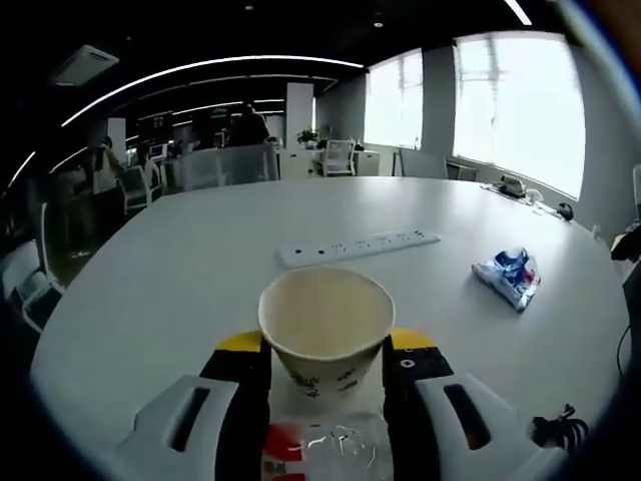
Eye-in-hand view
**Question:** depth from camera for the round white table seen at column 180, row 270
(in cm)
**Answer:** ~25.4 centimeters.

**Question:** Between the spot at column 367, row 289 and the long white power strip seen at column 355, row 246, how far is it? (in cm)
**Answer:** ~21.6 centimeters.

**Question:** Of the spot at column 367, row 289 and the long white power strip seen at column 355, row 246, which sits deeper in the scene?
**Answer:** The long white power strip seen at column 355, row 246.

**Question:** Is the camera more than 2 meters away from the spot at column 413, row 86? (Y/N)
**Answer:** Y.

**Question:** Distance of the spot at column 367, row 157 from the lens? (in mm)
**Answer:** ~3126 millimeters.

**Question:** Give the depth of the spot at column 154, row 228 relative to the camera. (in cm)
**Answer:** ~38.2 centimeters.

